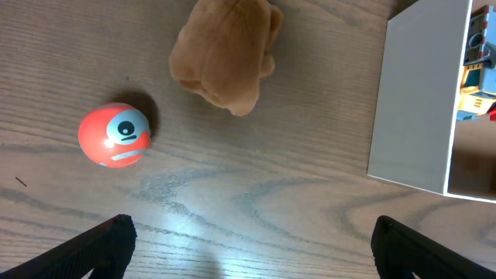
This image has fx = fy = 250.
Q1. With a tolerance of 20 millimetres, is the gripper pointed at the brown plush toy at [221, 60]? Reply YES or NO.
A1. NO

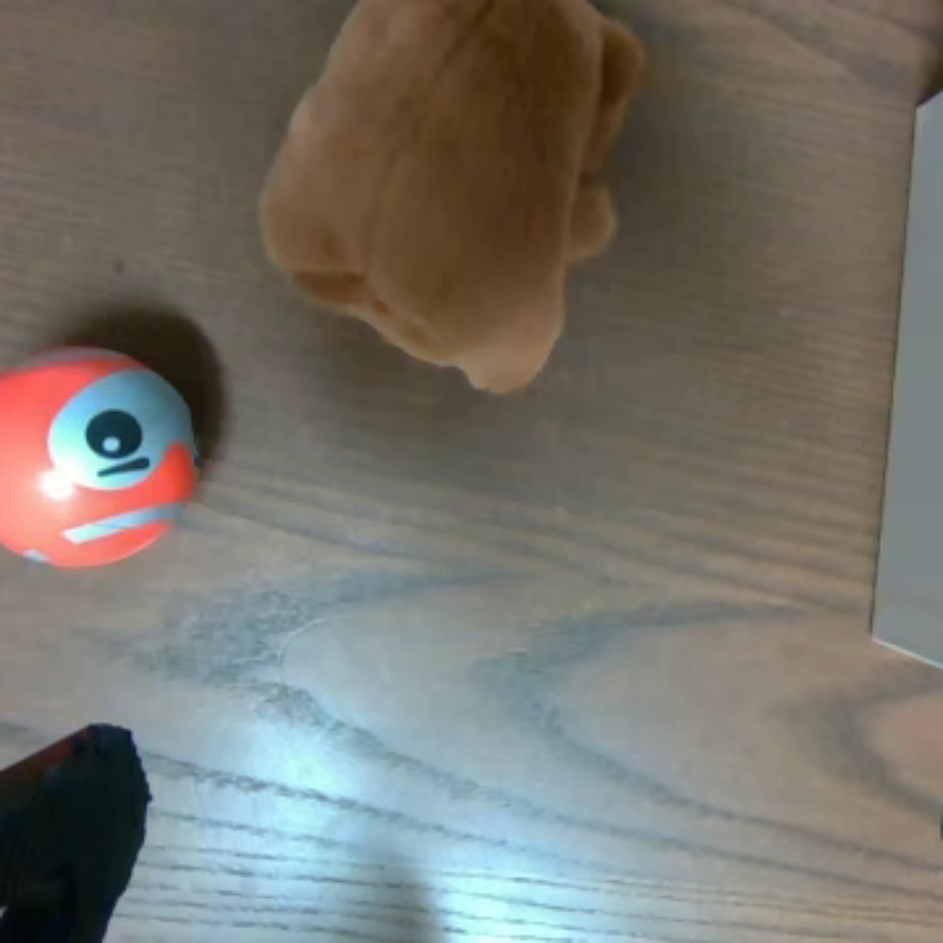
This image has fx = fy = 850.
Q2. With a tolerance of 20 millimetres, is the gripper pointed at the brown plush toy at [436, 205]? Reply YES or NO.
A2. NO

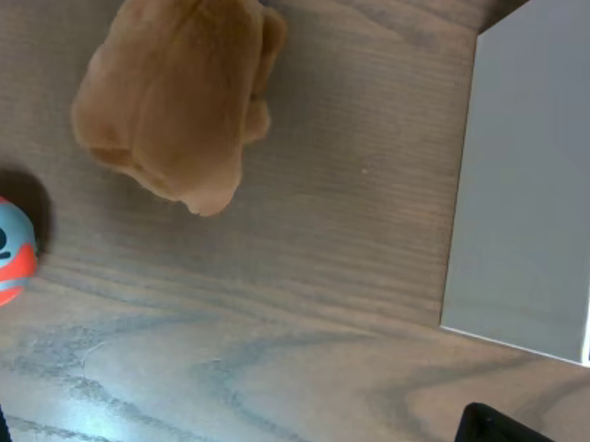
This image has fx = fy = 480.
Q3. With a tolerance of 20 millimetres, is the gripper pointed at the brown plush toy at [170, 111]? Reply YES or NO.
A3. NO

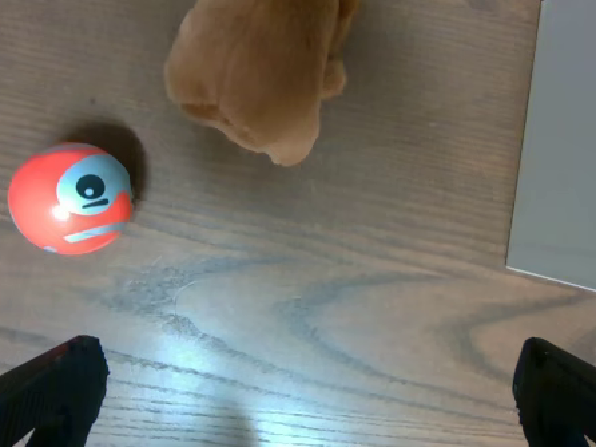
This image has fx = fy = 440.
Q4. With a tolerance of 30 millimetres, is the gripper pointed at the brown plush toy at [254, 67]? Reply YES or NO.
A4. NO

